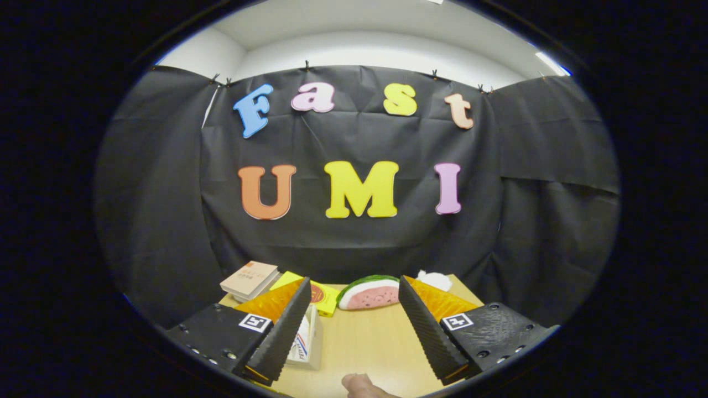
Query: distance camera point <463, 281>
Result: 94.1 cm
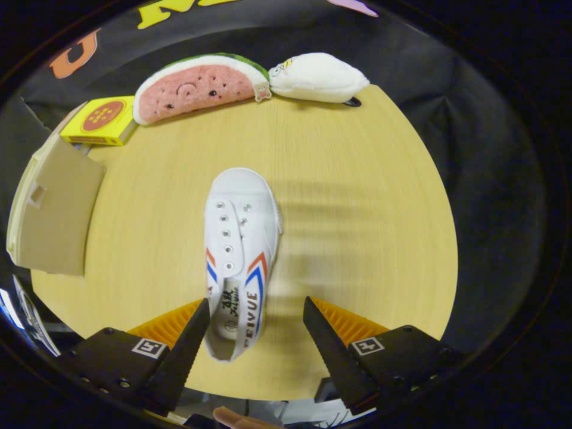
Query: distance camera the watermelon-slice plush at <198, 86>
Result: 24.9 cm
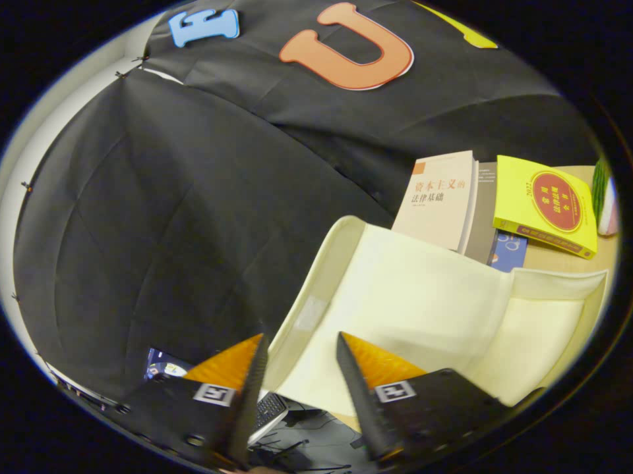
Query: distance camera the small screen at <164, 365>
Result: 49.7 cm
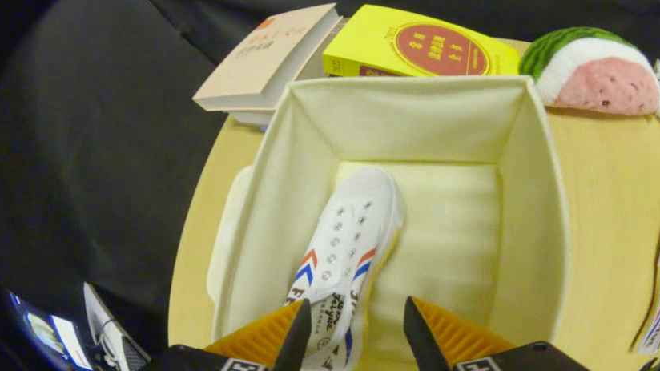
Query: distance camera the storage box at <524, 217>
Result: 14.7 cm
